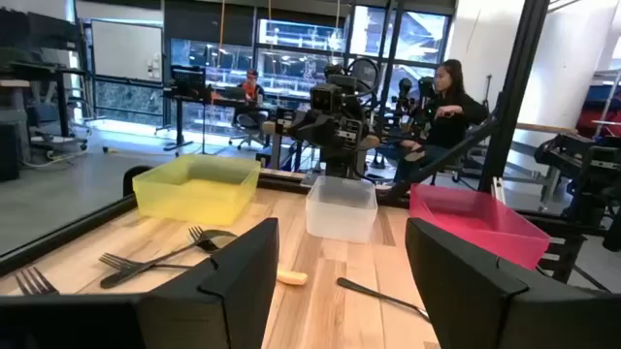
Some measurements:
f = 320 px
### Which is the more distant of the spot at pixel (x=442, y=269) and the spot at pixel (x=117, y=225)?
The spot at pixel (x=117, y=225)

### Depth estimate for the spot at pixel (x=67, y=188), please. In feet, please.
Around 8.8 ft

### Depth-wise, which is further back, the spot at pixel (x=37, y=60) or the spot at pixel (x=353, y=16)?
The spot at pixel (x=353, y=16)

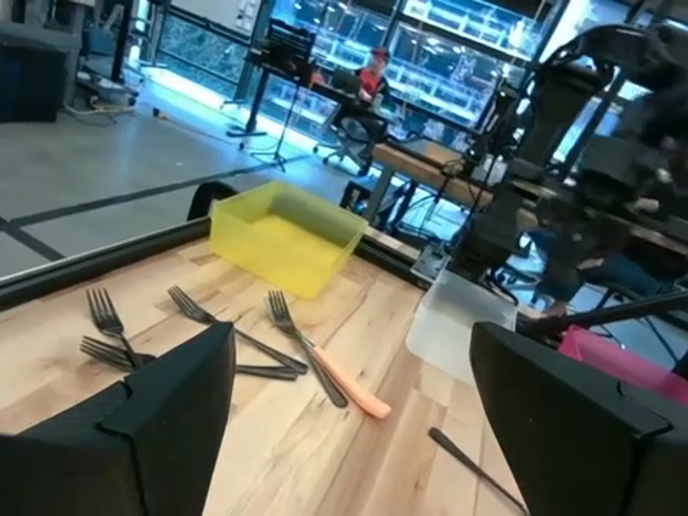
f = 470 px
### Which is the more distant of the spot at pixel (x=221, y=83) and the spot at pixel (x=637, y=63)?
The spot at pixel (x=221, y=83)

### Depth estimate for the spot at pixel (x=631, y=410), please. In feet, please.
Around 0.2 ft

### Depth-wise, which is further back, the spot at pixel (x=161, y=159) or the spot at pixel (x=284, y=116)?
The spot at pixel (x=284, y=116)

